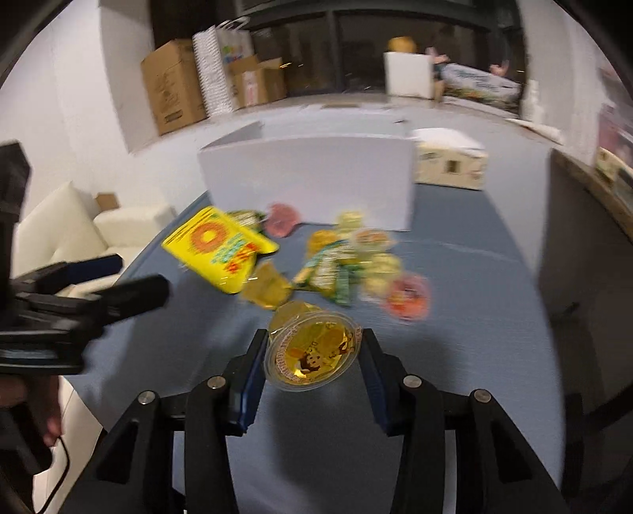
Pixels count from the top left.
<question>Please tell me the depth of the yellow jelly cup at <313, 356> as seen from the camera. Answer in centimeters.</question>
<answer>Roughly 10.4 centimeters from the viewpoint.</answer>
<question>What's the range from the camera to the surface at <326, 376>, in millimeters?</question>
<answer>The depth is 105 millimeters.</answer>
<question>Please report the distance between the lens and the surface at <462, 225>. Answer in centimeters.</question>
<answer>Depth: 28.8 centimeters.</answer>
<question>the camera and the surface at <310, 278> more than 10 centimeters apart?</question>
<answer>yes</answer>
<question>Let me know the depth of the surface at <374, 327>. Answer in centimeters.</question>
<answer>Estimated at 19.8 centimeters.</answer>
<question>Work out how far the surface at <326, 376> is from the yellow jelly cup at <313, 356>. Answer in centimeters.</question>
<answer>That's roughly 1.3 centimeters.</answer>
